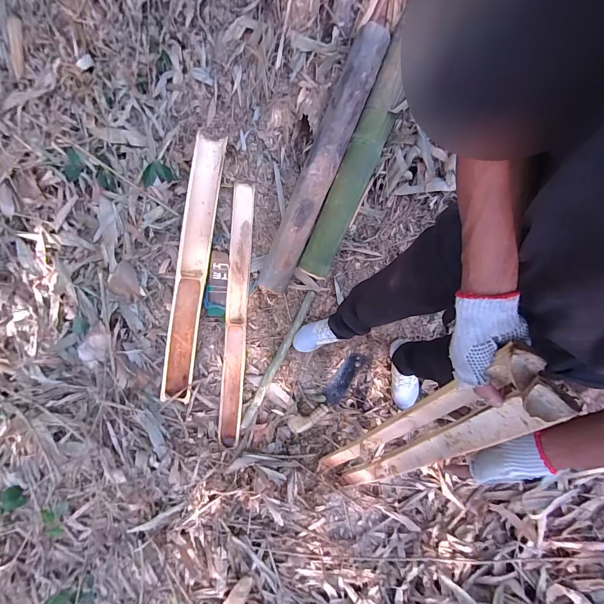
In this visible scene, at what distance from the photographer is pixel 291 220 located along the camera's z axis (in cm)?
112.5

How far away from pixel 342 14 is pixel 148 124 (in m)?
0.768

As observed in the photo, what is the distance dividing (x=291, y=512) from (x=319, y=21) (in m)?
1.649

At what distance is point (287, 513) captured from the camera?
1166mm

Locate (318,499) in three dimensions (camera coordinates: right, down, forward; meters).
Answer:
(0.058, 0.695, 1.168)

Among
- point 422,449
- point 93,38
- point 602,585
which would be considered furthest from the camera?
point 93,38

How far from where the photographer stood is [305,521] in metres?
1.161

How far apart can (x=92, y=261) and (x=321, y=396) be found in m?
1.035

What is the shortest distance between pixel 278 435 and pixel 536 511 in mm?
887

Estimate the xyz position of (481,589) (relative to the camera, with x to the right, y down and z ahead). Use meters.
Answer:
(0.589, 0.940, 1.086)

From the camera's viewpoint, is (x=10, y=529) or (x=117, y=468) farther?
(x=10, y=529)

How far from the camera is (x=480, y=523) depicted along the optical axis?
1.129 m

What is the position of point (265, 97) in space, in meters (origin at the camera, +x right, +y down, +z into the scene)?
(-0.129, -0.731, 1.184)

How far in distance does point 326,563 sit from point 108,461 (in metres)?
0.875

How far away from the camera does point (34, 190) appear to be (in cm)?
126.4

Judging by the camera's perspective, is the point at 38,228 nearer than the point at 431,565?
No

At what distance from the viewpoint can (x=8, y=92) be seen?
1.243 m

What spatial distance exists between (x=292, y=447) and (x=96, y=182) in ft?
4.142

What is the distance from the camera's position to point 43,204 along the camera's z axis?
1.296m

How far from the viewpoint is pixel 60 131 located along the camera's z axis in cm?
126.8

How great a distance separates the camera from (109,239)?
127.9cm

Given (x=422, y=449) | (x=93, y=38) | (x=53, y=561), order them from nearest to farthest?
(x=422, y=449) < (x=93, y=38) < (x=53, y=561)
